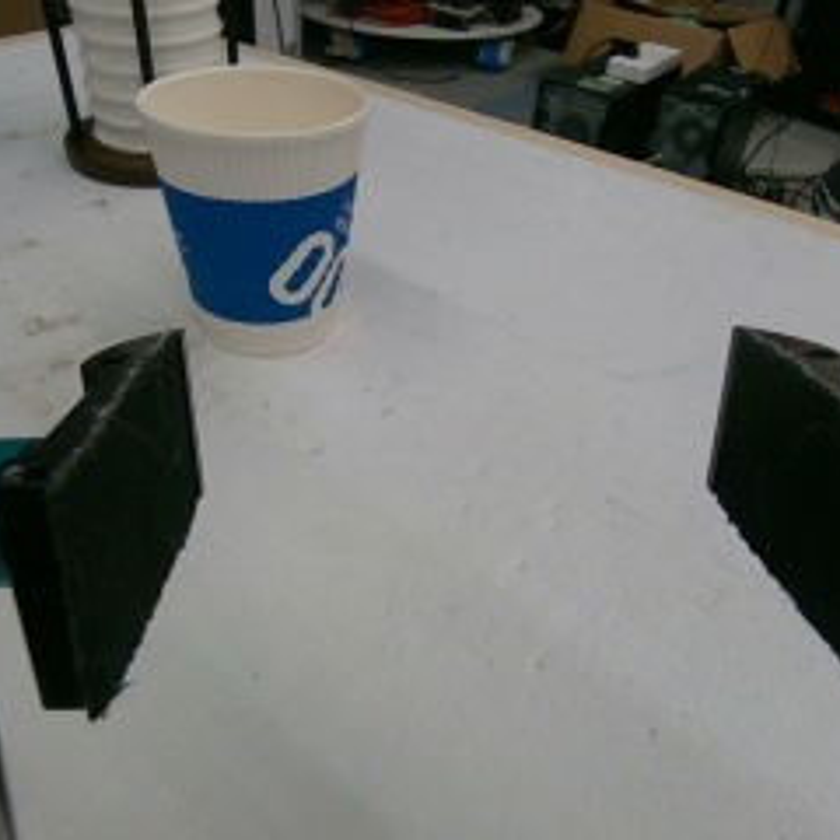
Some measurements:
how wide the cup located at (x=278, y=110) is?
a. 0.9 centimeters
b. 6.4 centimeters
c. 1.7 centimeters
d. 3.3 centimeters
b.

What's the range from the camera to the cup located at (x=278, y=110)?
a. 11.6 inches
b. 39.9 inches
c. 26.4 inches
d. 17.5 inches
a.

